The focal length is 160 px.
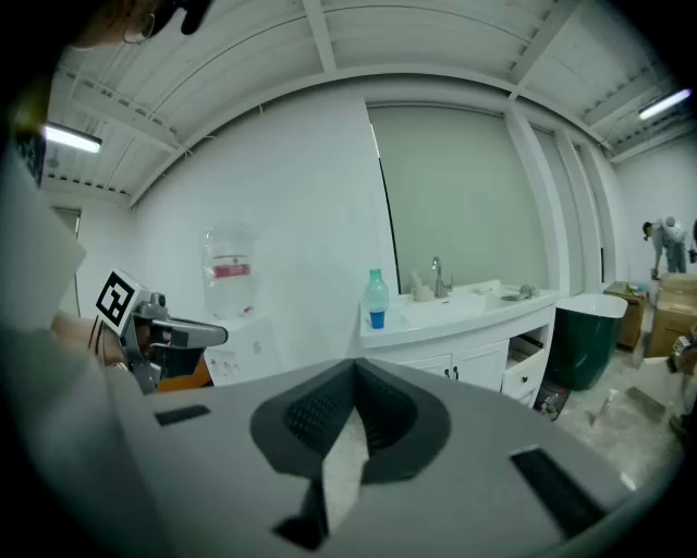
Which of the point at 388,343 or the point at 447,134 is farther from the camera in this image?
the point at 447,134

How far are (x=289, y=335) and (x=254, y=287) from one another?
48.1cm

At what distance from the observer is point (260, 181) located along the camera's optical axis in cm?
111.7

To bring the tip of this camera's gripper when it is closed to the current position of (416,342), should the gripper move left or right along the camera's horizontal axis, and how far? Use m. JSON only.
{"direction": "right", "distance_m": 0.234}

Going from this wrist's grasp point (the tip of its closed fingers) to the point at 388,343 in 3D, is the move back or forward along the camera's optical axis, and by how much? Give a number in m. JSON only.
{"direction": "forward", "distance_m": 0.426}

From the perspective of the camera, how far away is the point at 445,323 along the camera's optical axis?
20.68 inches

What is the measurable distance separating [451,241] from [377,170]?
0.763 meters

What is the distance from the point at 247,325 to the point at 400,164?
151.3 centimetres

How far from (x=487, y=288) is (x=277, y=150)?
6.262ft

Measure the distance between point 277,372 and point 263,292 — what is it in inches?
23.24

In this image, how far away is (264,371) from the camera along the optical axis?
730mm

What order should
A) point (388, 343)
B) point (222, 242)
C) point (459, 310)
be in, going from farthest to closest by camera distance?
point (459, 310)
point (222, 242)
point (388, 343)

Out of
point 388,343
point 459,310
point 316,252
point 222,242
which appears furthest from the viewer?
point 316,252

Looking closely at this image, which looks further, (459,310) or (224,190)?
(224,190)

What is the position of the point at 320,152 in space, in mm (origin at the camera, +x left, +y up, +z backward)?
(245, 947, -1058)

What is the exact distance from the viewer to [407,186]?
115.2cm

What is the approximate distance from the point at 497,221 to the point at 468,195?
1.140 feet

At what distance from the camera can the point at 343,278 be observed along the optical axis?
107.7cm

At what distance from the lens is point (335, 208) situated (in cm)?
106.3

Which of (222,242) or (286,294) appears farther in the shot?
(286,294)

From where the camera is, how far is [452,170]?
1123mm

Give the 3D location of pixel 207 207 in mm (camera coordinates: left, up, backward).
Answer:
(1382, 659, -1189)

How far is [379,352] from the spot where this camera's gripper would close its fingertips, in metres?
0.517

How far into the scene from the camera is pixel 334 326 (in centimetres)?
109.7

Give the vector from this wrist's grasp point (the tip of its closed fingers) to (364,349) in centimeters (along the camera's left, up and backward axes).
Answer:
(-4.8, -21.0, -46.2)

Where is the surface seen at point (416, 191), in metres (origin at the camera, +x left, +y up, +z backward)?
(-0.495, 0.668, -1.150)

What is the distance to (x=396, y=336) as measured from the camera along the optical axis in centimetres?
53.1
